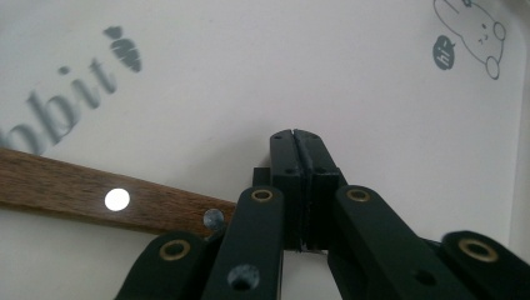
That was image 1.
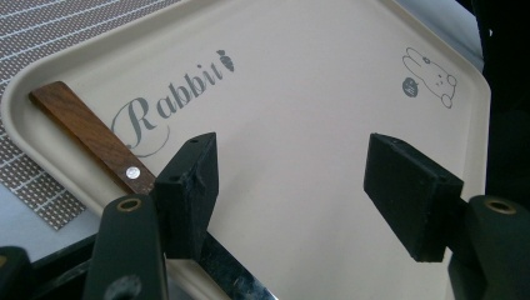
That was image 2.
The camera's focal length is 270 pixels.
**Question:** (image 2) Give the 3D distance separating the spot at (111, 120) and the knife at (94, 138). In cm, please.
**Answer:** 2.0

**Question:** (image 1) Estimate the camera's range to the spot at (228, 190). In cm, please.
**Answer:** 10.3

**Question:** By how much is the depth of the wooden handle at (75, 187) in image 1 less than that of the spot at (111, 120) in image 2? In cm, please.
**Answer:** 6.2

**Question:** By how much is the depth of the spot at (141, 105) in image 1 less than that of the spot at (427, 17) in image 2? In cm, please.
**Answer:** 27.8

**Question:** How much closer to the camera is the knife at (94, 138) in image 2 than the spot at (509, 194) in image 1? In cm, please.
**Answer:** 3.6

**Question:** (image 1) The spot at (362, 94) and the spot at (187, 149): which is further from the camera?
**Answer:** spot at (362, 94)

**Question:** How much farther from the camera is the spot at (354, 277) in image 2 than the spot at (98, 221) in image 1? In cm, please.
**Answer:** 7.1

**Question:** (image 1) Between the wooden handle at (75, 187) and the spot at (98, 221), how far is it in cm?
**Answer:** 1.2

